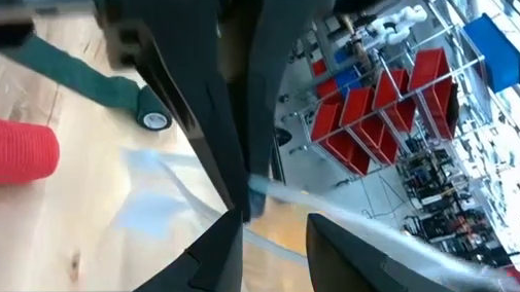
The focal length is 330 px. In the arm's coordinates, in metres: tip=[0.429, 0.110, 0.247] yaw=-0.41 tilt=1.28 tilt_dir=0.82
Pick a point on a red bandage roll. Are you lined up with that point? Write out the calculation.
Red bandage roll: at (11, 150)
Where the gripper would land, going straight down: below the picture
Gap right in the picture ≈ -0.066 m
Gap up in the picture ≈ 0.124 m
Picture right, in the arm's axes = (cos(yaw), sin(yaw)) = (cos(-0.41), sin(-0.41)) = (0.917, -0.399)
Picture up, in the arm's axes = (-sin(yaw), cos(yaw)) = (0.399, 0.917)
Move = gap right * picture right + gap up * picture up = -0.066 * (0.917, -0.399) + 0.124 * (0.399, 0.917) = (-0.011, 0.140) m
Target = tip + move = (0.429, 0.110) + (-0.011, 0.140) = (0.418, 0.250) m
Length of the move = sqrt((-0.011)^2 + 0.140^2) = 0.140 m
Lined up (within 0.02 m)? 0.140 >= 0.02, so no
